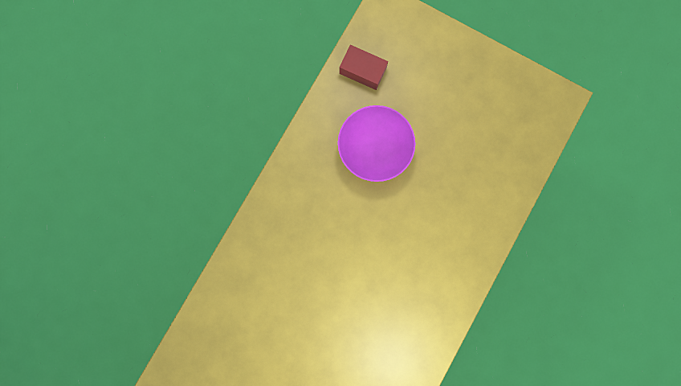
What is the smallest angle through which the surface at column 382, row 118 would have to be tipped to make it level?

49°

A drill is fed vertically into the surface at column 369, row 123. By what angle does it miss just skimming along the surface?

50°

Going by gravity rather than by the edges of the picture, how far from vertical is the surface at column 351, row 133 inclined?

44°

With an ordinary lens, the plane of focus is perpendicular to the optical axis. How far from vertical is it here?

83°

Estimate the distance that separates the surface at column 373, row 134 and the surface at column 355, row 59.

0.167 metres

